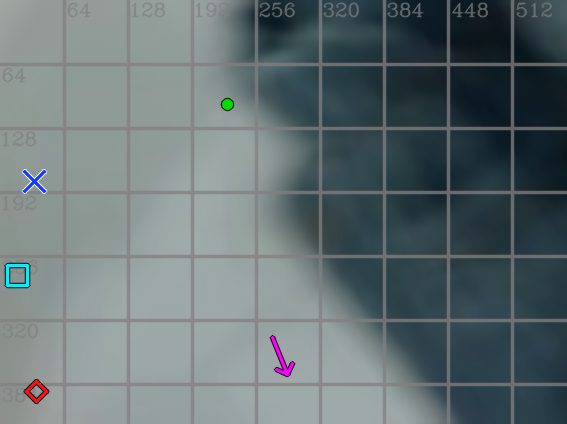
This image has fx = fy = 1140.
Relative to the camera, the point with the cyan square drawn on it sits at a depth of 346mm.
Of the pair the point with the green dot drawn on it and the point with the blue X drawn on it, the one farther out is the point with the blue X drawn on it.
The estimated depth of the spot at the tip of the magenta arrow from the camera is 272mm.
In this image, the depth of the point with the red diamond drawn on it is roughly 336mm.
